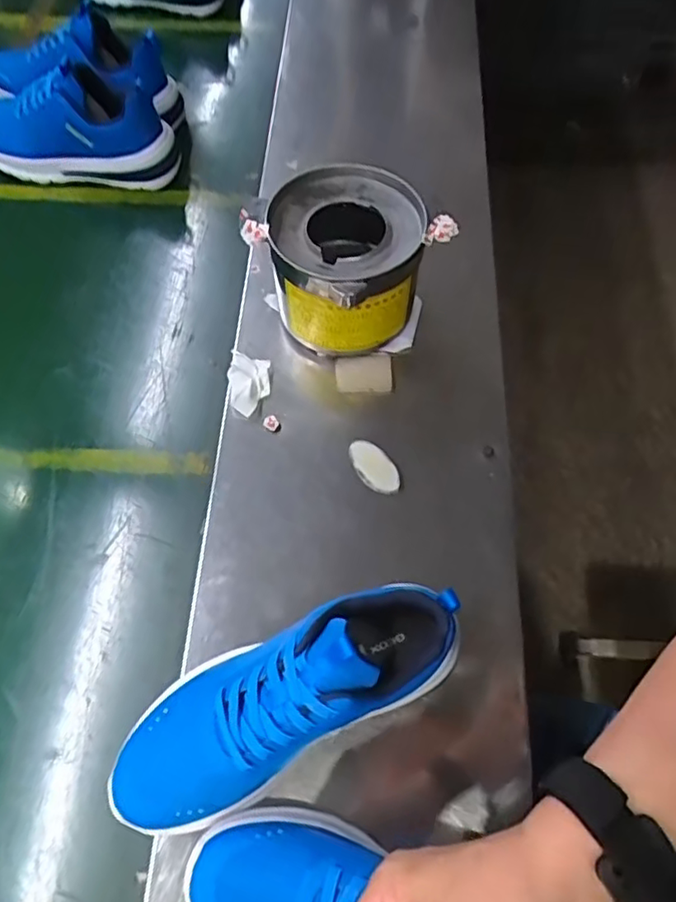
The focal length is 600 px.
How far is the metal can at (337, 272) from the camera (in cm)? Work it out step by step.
Edge pixels: (347, 163), (347, 355)
True span: about 18.7 cm
Span in the image = 355 - 163 = 192 px
Distance from the camera = focal length * true span / span in the image = 600 * 18.7 / 192 = 58.4 cm
